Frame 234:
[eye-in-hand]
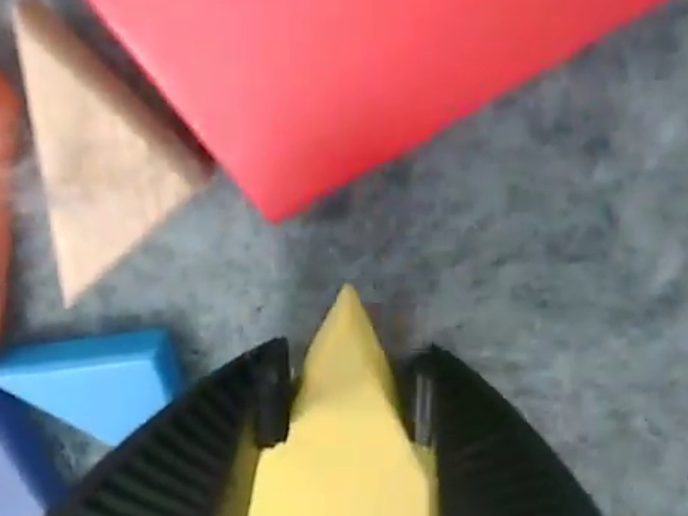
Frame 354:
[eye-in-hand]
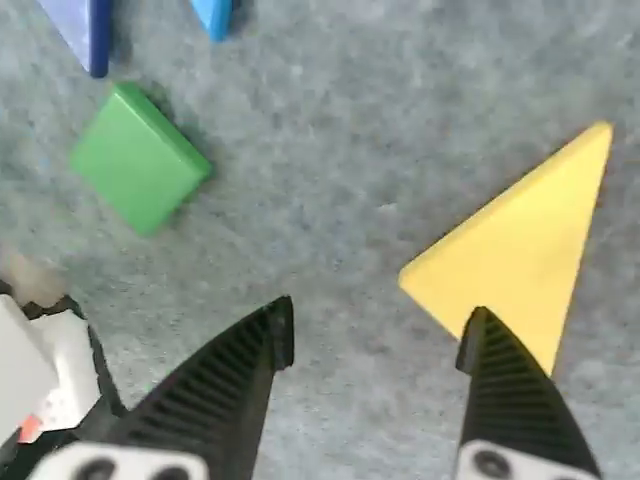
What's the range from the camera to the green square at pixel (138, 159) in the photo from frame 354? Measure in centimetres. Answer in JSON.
{"answer_cm": 13.6}
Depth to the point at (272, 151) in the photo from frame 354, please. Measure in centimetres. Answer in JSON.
{"answer_cm": 13.7}
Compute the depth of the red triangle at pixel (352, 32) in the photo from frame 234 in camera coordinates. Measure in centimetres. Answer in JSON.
{"answer_cm": 8.8}
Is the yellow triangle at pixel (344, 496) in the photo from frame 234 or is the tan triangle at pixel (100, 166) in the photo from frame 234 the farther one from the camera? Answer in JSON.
{"answer": "yellow triangle"}
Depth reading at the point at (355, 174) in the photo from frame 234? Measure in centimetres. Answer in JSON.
{"answer_cm": 9.7}
